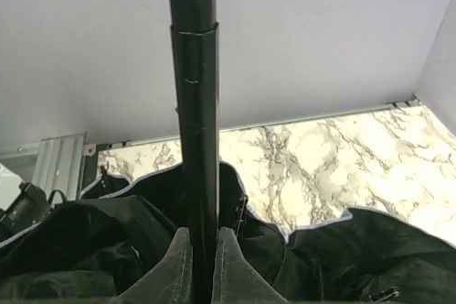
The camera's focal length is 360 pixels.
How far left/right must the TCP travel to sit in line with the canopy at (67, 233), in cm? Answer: 8.3 to the left
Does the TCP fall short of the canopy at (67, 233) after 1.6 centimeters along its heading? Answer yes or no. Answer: yes
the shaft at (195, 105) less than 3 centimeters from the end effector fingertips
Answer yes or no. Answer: no
